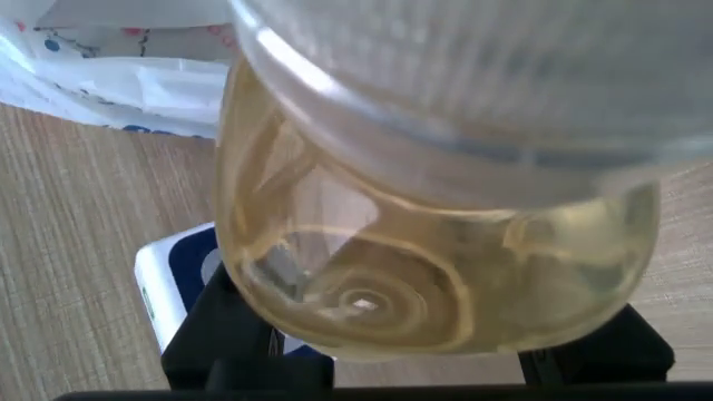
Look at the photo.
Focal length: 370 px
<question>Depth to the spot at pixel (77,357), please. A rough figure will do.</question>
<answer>Approx. 17 centimetres</answer>
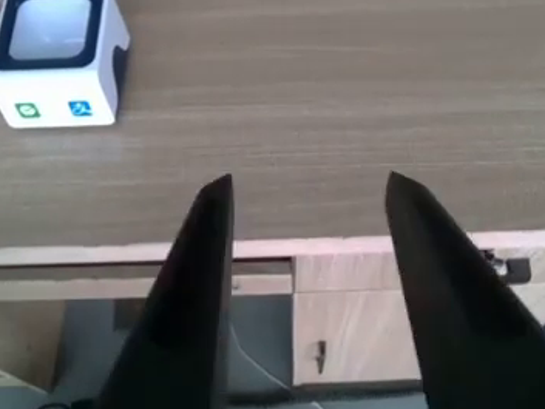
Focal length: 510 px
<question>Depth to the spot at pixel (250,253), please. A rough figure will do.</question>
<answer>Approx. 41 centimetres</answer>
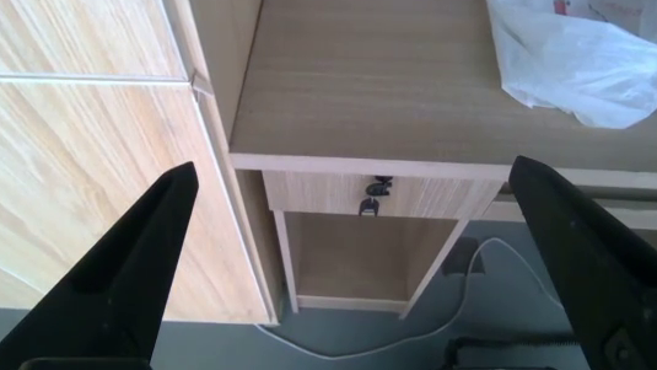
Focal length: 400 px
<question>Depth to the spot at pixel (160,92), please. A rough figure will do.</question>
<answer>Approx. 34 centimetres</answer>
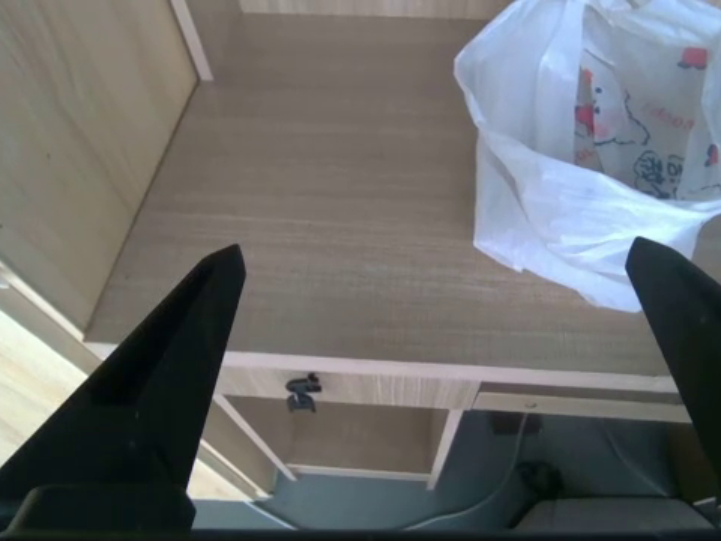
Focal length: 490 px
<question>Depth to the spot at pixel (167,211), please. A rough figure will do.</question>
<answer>Approx. 45 centimetres</answer>
